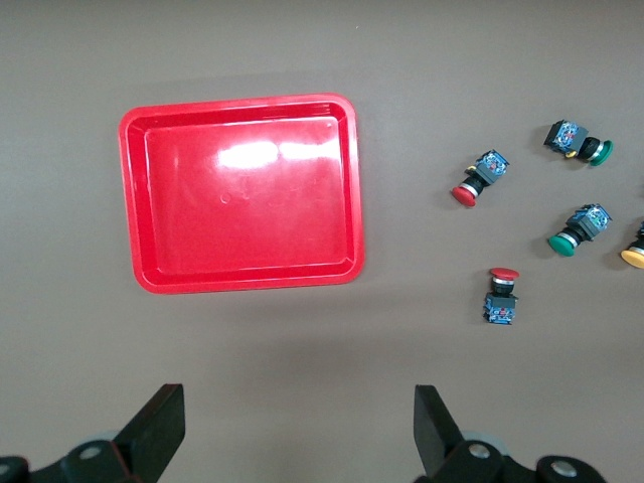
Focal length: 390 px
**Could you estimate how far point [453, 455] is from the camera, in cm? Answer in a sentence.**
Point [453, 455] sits about 10.5 cm away.

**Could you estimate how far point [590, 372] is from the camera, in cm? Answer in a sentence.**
Point [590, 372] sits about 59.2 cm away.

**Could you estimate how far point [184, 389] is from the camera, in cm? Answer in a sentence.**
Point [184, 389] sits about 60.2 cm away.

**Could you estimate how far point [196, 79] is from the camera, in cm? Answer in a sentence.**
Point [196, 79] sits about 55.6 cm away.

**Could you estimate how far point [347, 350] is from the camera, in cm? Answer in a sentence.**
Point [347, 350] sits about 59.3 cm away.

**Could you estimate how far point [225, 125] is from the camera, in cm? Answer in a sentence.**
Point [225, 125] sits about 56.0 cm away.

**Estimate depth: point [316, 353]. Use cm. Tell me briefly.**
Looks like 59.4 cm.

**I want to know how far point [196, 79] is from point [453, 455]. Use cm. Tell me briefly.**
Straight line: 58.2 cm.

